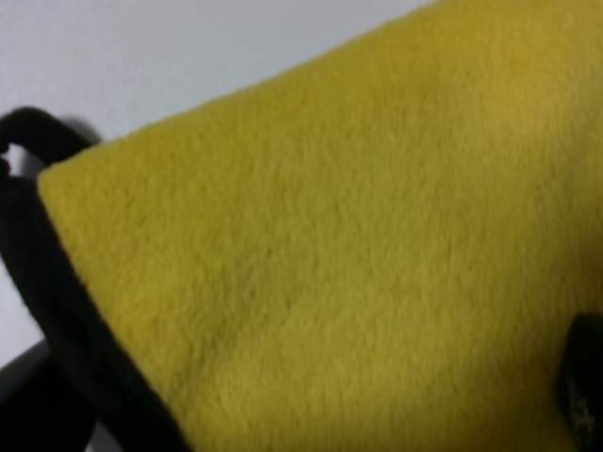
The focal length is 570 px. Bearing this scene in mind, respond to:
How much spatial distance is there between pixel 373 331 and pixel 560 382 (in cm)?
3.8

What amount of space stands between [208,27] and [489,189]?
0.067 metres

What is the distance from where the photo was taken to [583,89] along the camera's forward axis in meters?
0.111

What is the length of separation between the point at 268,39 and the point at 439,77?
3.8 cm

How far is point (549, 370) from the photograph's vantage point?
10.8 centimetres

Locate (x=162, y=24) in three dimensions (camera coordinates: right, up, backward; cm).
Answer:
(-2.9, 4.2, -12.2)

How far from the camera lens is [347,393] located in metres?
0.099

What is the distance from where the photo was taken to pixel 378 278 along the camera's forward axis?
103 millimetres

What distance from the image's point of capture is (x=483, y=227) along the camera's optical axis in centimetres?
10.7

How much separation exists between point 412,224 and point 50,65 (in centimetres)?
8.1

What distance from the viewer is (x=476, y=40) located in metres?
0.111

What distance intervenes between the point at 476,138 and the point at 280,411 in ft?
0.200

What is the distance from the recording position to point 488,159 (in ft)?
0.355

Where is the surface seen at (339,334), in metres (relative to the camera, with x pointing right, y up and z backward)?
(0.007, -0.020, -0.100)

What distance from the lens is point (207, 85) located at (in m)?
0.124

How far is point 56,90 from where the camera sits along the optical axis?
12.1cm

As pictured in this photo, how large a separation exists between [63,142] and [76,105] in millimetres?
10

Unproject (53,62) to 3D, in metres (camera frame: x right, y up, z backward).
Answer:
(-0.052, 0.033, -0.121)
